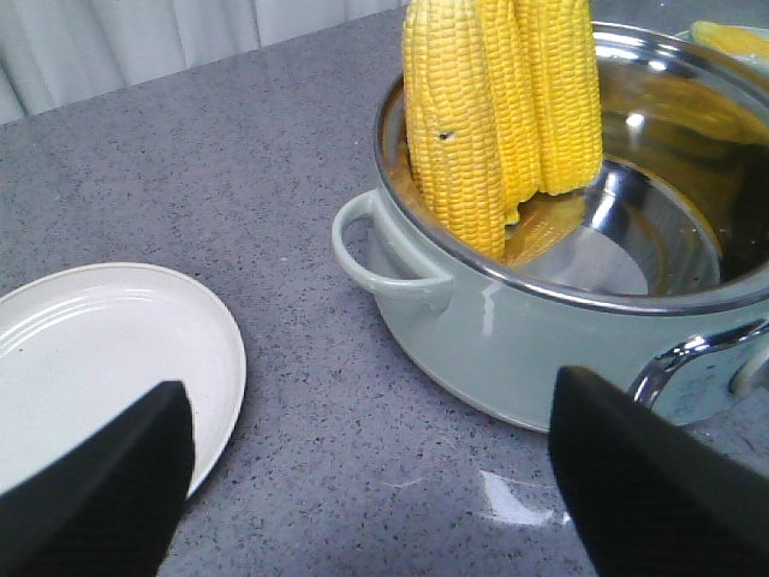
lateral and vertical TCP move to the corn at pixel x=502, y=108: 0.08 m to the right / 0.03 m up
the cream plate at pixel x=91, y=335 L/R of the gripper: left
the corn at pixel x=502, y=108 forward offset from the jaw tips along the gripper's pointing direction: 0.25 m
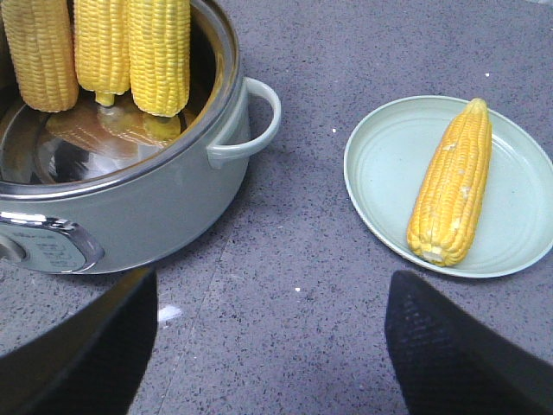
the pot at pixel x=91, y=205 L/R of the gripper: left
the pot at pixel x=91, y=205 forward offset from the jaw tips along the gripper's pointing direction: 0.14 m
